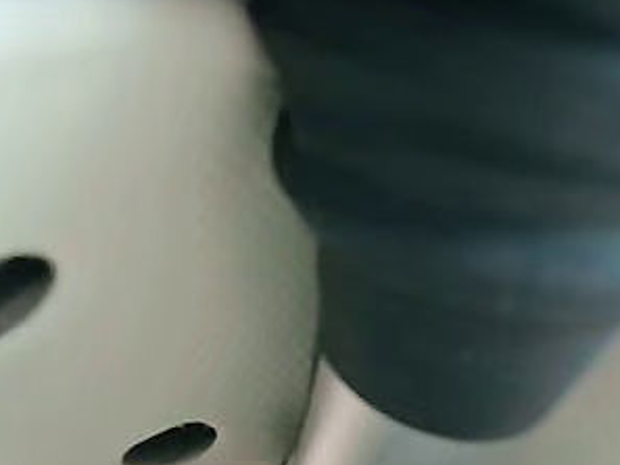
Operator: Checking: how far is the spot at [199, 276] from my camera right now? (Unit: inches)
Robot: Depth: 2.4in.
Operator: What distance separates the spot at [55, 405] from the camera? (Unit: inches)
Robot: Close to 2.9in.
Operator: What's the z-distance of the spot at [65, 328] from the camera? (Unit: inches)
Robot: About 2.4in.
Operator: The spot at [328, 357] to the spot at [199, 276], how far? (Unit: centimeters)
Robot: Approximately 1.5cm.
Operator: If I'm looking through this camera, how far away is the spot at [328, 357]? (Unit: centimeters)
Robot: The spot at [328, 357] sits about 6.2cm away.
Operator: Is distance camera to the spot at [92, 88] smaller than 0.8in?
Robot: No.
